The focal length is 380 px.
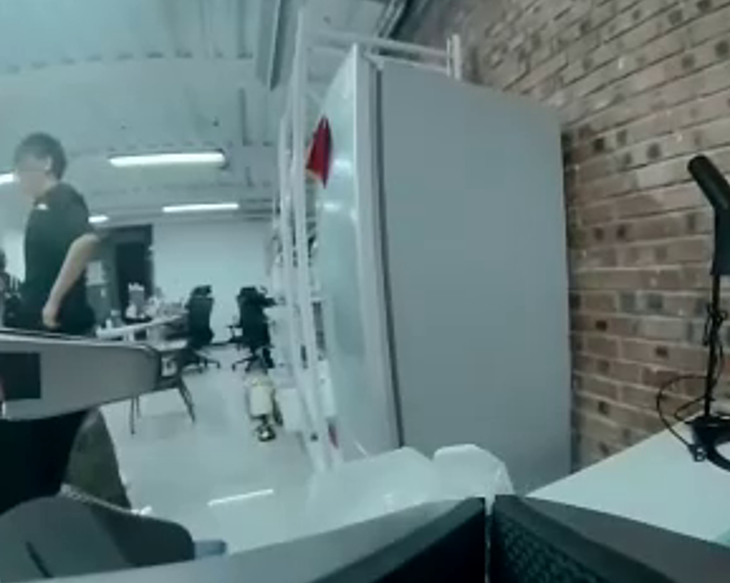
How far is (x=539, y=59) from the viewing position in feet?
3.233

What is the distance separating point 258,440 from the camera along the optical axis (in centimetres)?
275.5

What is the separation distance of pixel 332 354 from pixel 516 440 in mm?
558

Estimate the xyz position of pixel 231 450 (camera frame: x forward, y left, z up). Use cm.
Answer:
(263.2, 97.0, -107.1)

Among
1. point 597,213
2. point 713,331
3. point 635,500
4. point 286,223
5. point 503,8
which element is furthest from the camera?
point 286,223

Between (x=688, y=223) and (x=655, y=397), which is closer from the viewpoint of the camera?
(x=688, y=223)

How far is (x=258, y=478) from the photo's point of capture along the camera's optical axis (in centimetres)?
220.6

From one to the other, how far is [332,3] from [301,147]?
1236 mm

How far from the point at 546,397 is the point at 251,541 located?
149.6 centimetres

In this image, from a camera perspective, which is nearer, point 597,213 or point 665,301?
point 665,301

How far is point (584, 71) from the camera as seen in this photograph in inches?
32.17

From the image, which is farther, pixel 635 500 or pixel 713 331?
pixel 713 331

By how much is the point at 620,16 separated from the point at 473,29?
0.780 m

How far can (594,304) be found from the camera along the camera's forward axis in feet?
2.799

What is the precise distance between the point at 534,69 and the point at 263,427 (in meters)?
2.684

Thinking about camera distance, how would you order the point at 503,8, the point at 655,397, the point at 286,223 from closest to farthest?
1. the point at 655,397
2. the point at 503,8
3. the point at 286,223

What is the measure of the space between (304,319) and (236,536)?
3.926 ft

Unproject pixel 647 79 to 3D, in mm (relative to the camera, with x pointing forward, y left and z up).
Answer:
(634, -592, 501)

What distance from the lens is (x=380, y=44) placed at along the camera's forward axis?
1.262 meters

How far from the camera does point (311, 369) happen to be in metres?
1.227

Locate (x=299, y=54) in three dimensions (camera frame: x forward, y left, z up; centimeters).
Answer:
(120.1, 25.3, 76.9)

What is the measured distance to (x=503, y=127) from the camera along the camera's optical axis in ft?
2.632

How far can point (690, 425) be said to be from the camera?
485 millimetres
